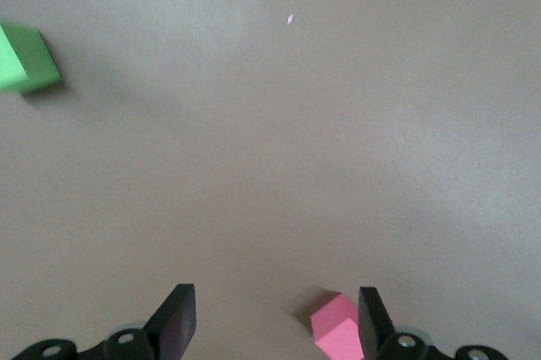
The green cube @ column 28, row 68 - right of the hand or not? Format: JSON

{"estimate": false}

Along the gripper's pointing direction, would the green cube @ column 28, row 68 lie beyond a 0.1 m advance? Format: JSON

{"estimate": true}

